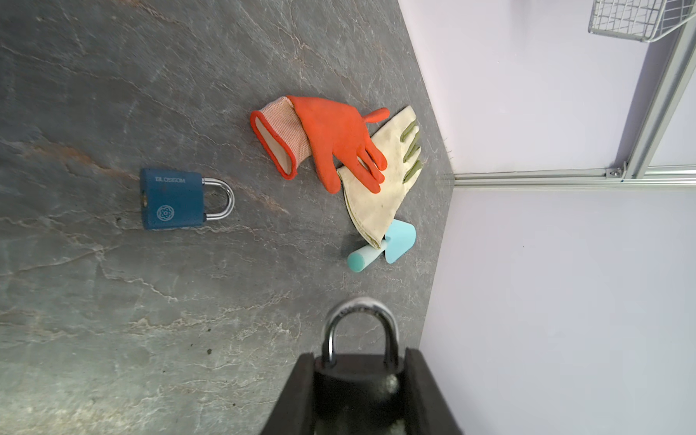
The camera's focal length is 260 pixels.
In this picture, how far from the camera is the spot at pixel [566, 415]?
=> 0.482 meters
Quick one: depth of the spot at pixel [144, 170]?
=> 0.172 meters
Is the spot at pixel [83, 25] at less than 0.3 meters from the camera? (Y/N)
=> Y
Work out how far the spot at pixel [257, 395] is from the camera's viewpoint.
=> 0.262 meters
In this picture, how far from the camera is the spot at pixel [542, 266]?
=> 0.612 meters
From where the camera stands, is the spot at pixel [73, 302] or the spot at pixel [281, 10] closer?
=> The spot at pixel [73, 302]
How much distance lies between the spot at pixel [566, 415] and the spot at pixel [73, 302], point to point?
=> 0.727 meters
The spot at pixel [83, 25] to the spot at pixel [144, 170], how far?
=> 0.080 meters
